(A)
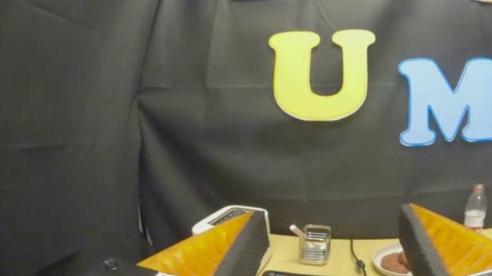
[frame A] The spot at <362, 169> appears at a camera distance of 84.5 centimetres.
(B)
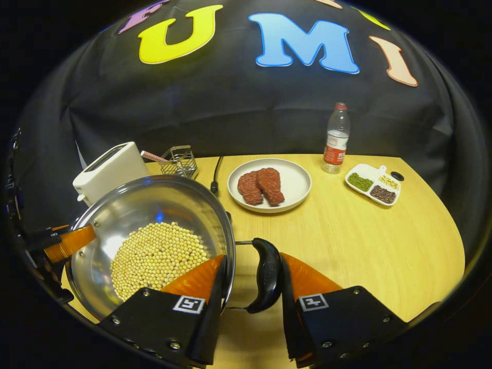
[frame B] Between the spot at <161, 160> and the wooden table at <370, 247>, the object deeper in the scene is the spot at <161, 160>.
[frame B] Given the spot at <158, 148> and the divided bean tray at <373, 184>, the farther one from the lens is the spot at <158, 148>.
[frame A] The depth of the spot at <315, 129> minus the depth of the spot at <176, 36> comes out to -14.6 centimetres.
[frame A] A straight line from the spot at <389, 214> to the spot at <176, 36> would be 106.5 centimetres long.
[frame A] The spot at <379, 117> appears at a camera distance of 81.8 centimetres.
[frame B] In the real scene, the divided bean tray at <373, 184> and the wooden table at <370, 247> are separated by 20.4 centimetres, point to point.
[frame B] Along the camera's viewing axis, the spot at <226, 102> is 46.2 centimetres out.
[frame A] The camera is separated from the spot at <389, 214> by 81.8 centimetres.
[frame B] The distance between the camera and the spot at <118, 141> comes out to 53.8 centimetres.
